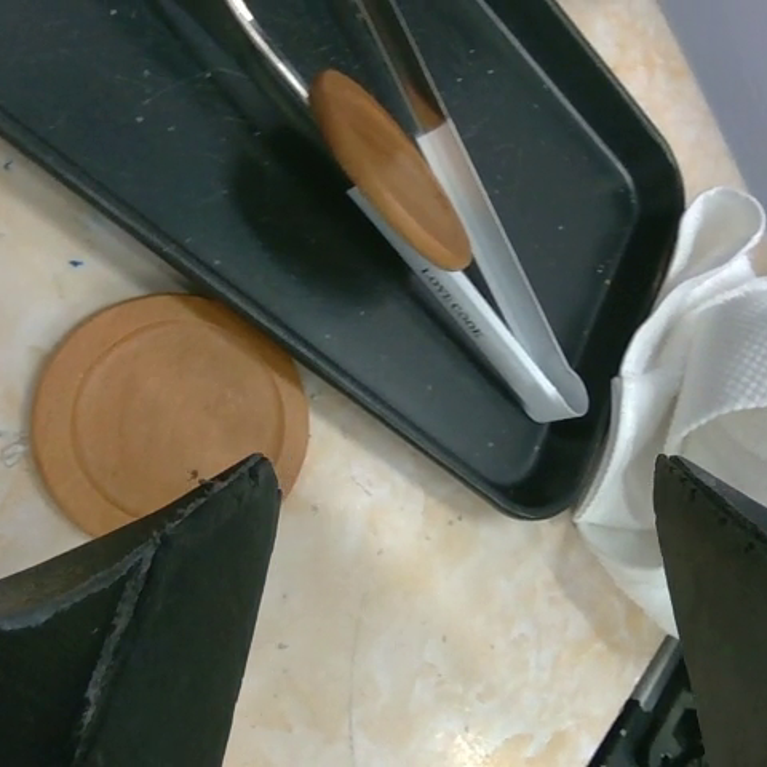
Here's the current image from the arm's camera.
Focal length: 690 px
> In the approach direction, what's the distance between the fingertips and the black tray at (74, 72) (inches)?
The black tray at (74, 72): 5.9 inches.
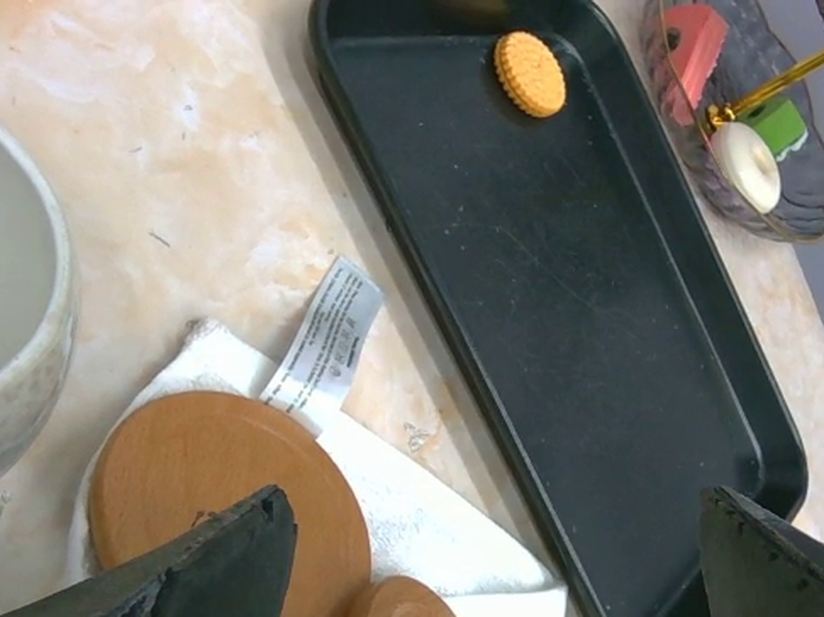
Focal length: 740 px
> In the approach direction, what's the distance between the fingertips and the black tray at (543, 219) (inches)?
The black tray at (543, 219): 9.7 inches.
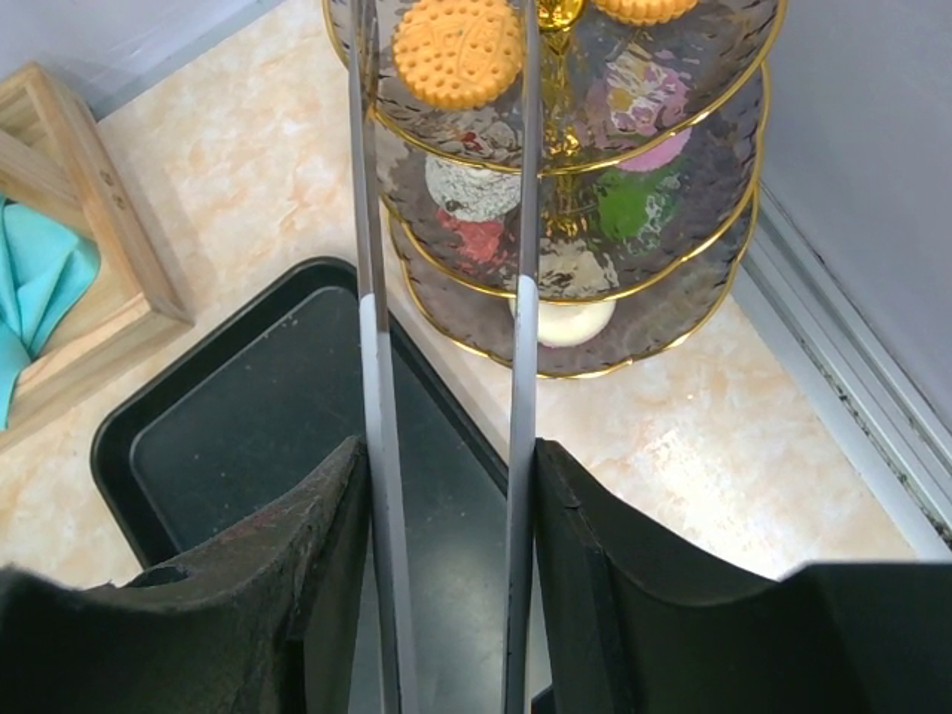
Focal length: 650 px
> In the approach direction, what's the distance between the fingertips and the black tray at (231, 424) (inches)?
The black tray at (231, 424): 7.4 inches.
